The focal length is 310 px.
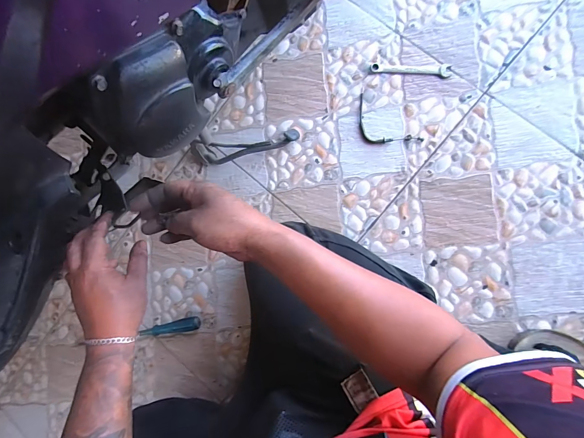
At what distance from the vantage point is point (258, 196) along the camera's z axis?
65.3 centimetres

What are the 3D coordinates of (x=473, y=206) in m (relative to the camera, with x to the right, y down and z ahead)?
(0.340, -0.024, 0.600)

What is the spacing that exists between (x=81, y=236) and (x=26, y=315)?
166 mm

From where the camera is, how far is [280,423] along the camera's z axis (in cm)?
39.0

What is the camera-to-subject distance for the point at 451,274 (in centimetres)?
60.1

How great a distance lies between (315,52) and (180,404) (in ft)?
2.35

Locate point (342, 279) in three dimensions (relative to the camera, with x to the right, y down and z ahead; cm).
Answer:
(5.0, 6.1, 31.6)

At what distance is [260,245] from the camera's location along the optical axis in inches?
12.42

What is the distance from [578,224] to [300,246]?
1.881 feet

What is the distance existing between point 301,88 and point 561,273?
59.9 cm

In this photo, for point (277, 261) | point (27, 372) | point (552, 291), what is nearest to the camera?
point (277, 261)

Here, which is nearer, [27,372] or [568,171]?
[568,171]

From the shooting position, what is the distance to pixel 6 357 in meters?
0.45

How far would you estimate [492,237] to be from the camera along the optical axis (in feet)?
1.95

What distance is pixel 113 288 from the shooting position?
34.2 centimetres

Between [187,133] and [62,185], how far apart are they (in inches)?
5.77

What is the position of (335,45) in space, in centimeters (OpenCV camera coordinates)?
(8.7, -35.4, 63.9)

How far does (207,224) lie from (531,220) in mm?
593

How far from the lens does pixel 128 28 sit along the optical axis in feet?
0.73

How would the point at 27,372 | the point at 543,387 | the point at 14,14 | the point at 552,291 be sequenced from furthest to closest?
the point at 27,372 > the point at 552,291 > the point at 543,387 > the point at 14,14

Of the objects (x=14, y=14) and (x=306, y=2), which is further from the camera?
(x=306, y=2)

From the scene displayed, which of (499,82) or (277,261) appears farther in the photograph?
(499,82)

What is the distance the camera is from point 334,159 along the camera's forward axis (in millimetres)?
635
